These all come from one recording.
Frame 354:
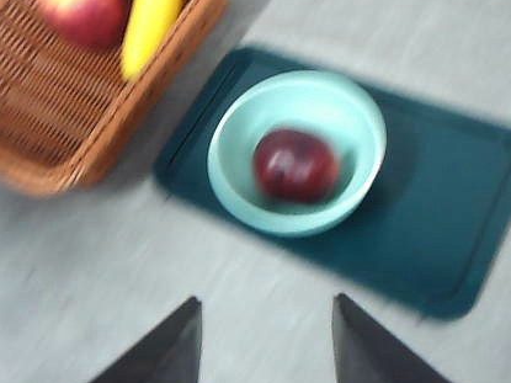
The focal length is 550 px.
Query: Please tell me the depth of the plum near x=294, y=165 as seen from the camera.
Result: 0.377 m.
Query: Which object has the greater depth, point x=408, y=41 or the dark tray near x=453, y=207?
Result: Point x=408, y=41.
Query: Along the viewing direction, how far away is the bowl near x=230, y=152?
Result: 0.411 m.
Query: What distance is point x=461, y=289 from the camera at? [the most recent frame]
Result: 0.369 m.
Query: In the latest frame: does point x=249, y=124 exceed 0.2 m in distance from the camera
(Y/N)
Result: Y.
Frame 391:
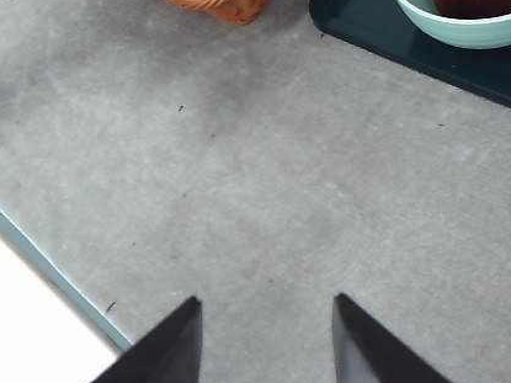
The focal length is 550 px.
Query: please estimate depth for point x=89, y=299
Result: 0.393 m.
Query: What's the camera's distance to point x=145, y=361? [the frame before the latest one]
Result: 0.093 m.
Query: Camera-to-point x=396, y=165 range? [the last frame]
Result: 0.343 m.
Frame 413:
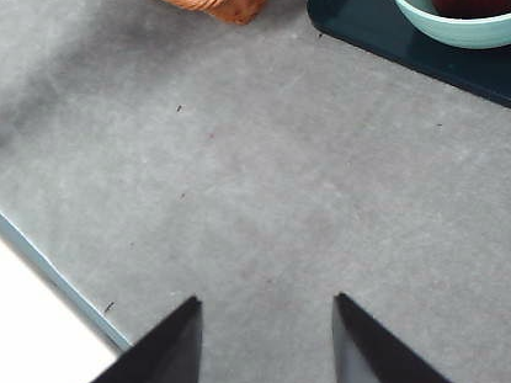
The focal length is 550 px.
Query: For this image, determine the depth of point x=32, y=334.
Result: 0.400 m.
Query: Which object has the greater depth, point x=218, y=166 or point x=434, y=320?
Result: Point x=218, y=166.
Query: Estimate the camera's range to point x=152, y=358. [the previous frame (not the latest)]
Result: 0.093 m.
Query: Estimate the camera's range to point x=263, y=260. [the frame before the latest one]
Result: 0.352 m.
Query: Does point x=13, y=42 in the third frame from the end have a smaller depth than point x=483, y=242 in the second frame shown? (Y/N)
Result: N.
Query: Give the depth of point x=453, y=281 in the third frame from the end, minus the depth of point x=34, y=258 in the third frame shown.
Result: -0.057 m.
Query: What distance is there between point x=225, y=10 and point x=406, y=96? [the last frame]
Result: 0.151 m.
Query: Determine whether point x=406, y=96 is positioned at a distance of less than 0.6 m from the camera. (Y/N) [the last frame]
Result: Y.
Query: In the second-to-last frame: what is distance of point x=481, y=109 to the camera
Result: 0.338 m.
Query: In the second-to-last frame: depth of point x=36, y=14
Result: 0.562 m.
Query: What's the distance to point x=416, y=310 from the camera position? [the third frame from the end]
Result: 0.370 m.
